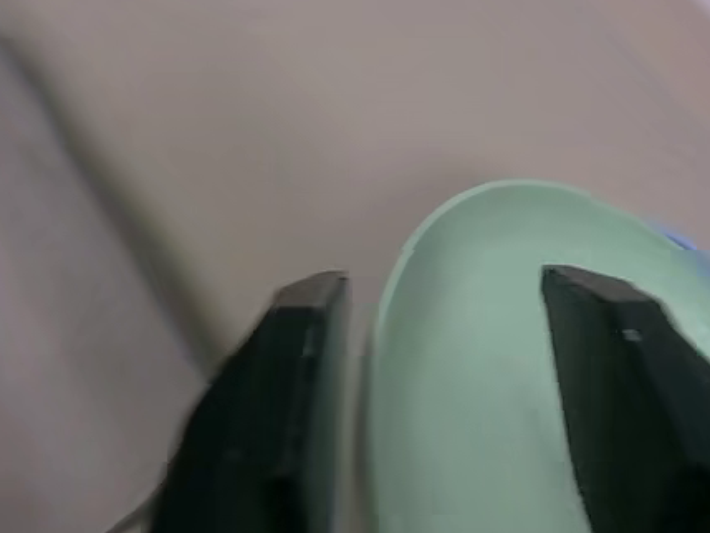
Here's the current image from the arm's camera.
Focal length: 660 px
What's the length of the vector from pixel 325,282 to pixel 558,313 in inches? Answer in JSON. Answer: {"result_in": 1.4}
Measure the straight-line distance from pixel 513,219 to pixel 651,371. Give it in inches. Answer in JSON. Answer: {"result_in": 6.3}
How far is pixel 553,321 from me, looking through this camera in inches? Answer in JSON. Answer: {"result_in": 3.8}
Under 4 in from the camera, pixel 651,371? Answer in JSON. Answer: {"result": true}
Is it more than 7 in from the camera to pixel 513,219? Answer in JSON. Answer: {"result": true}
Order pixel 628,265 and pixel 325,282 by distance to the camera: which is closest? Answer in JSON. Answer: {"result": "pixel 325,282"}
What distance separates pixel 558,313 from the camera in inches? Answer in JSON. Answer: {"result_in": 3.7}
